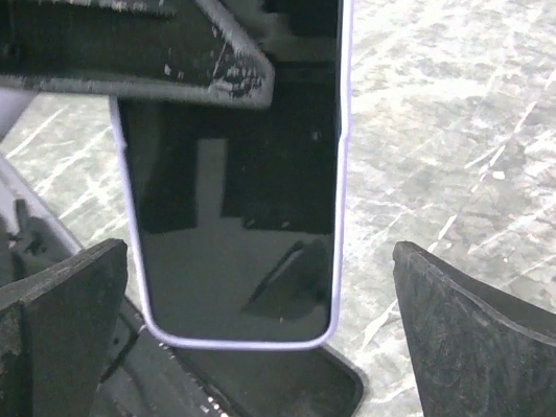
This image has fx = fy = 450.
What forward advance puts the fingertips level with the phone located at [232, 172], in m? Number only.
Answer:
0.016
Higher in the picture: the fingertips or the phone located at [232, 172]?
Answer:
The phone located at [232, 172]
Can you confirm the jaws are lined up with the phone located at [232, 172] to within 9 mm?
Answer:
No
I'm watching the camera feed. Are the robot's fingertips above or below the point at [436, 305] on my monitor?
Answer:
Above
